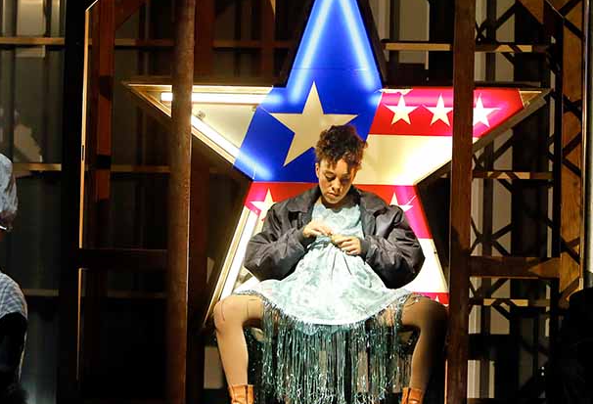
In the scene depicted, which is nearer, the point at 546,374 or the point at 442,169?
the point at 546,374

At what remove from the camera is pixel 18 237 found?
7.88 m

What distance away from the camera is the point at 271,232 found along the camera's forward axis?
6.77 metres

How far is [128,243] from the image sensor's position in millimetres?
7835

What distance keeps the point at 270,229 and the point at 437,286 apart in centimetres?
91

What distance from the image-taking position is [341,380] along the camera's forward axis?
6.56 m

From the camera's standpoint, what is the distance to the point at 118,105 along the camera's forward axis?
7860 millimetres

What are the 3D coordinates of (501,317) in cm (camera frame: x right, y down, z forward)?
(113, 63, 770)

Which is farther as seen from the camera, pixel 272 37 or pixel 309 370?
pixel 272 37

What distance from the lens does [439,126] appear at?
693 centimetres

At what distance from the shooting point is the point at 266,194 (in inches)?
276

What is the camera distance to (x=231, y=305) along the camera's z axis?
6599 millimetres

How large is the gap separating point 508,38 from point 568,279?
4.97 feet

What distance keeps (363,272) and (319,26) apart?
1260mm

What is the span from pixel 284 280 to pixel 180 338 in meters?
0.57

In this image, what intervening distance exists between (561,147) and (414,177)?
827 millimetres

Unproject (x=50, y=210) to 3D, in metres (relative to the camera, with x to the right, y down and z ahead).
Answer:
(-1.40, 0.05, 7.88)

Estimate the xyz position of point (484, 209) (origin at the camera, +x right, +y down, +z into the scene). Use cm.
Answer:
(104, 4, 771)

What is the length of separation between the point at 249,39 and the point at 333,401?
7.38ft

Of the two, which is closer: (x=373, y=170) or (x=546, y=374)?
(x=546, y=374)

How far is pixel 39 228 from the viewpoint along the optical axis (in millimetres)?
7885
